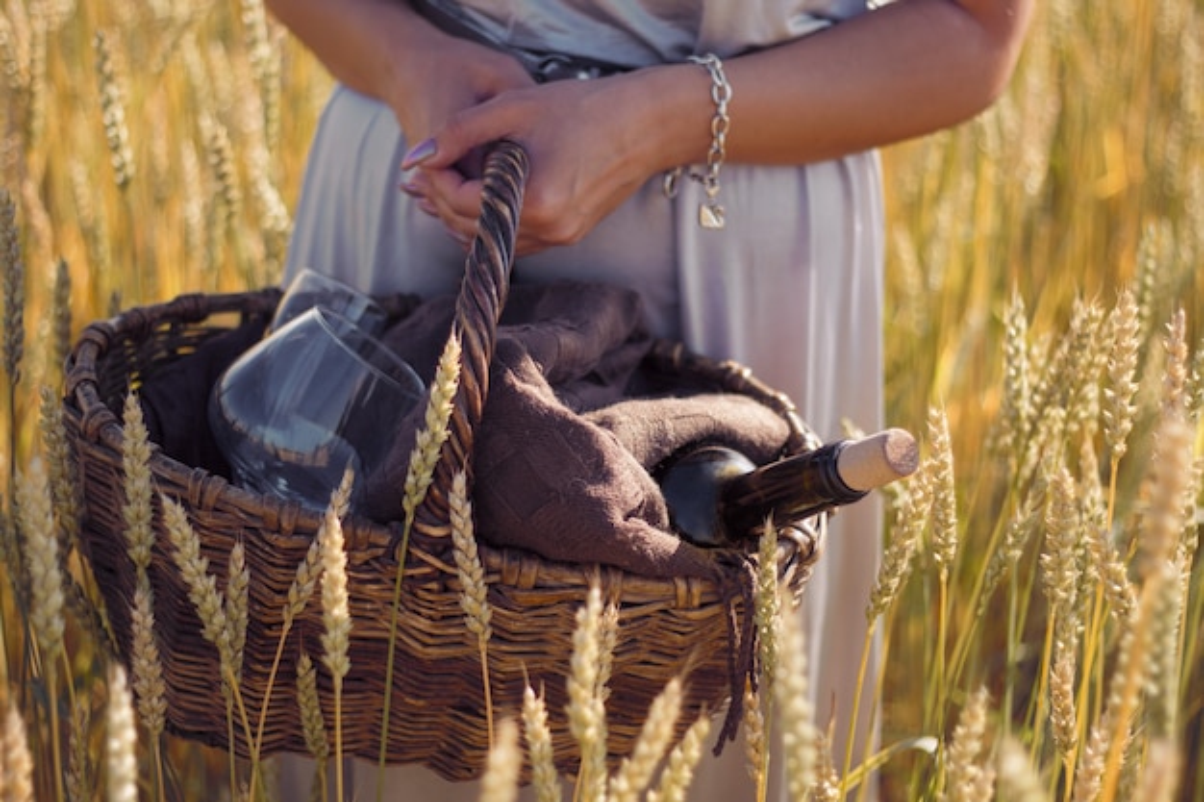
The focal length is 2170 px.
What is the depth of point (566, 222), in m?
1.27
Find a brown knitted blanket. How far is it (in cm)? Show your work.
Pixel: (533, 427)
Edges: (147, 381), (776, 456)
Size in the image = sqrt((776 - 147)**2 + (456 - 381)**2) = 633 px
True size ~ 34.2 cm
Depth = focal length * true size / size in the image = 2170 * 34.2 / 633 = 117.2 cm
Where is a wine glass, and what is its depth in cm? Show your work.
Pixel: (310, 408)
Edges: (227, 458), (397, 356)
Size in the image = sqrt((397 - 227)**2 + (458 - 356)**2) = 198 px
True size ~ 11.0 cm
Depth = focal length * true size / size in the image = 2170 * 11.0 / 198 = 120.6 cm
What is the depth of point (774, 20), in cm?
136.3
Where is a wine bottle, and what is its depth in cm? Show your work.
Pixel: (777, 485)
Edges: (670, 506), (918, 456)
Size in the image = sqrt((918 - 670)**2 + (506 - 456)**2) = 253 px
True size ~ 13.5 cm
Depth = focal length * true size / size in the image = 2170 * 13.5 / 253 = 115.8 cm
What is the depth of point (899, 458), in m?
1.09
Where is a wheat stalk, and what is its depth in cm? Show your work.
Pixel: (412, 499)
Edges: (377, 799), (454, 333)
Size in the image = sqrt((454 - 377)**2 + (799 - 333)**2) = 472 px
True size ~ 22.7 cm
Depth = focal length * true size / size in the image = 2170 * 22.7 / 472 = 104.4 cm
